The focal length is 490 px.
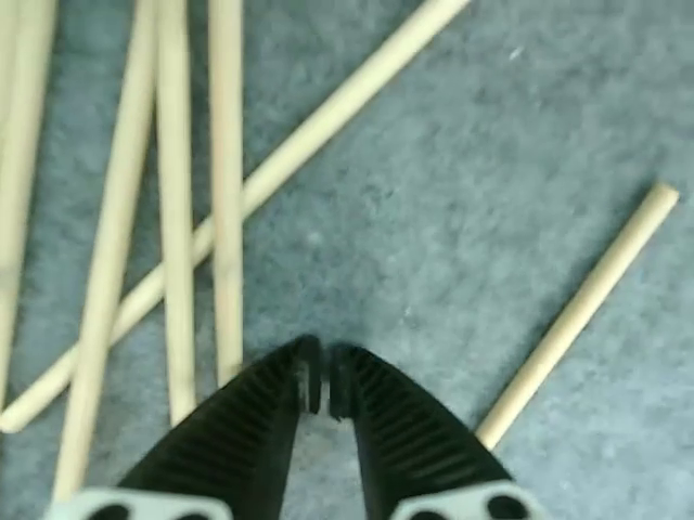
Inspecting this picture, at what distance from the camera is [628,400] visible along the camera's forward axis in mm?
138

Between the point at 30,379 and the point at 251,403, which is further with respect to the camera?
the point at 30,379

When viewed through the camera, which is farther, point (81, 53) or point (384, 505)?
point (81, 53)

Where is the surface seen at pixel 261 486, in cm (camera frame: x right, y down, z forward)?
(-1.7, 3.9, 8.5)

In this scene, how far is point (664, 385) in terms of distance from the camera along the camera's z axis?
0.450 feet

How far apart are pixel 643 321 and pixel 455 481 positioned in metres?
0.080

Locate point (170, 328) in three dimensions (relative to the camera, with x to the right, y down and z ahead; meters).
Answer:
(-0.046, 0.016, 0.118)

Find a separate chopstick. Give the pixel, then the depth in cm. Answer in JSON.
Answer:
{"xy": [586, 304], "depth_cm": 12.5}

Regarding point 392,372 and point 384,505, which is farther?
point 392,372

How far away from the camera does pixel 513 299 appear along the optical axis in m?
0.127

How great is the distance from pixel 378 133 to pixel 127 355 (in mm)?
86

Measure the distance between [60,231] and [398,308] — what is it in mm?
84

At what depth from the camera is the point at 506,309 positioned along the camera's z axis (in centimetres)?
12.8

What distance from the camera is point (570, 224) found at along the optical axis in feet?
0.400

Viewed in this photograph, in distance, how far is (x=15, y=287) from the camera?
0.116m

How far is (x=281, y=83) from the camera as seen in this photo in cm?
10.9

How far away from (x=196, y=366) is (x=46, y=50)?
80 millimetres

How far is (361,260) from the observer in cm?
12.3
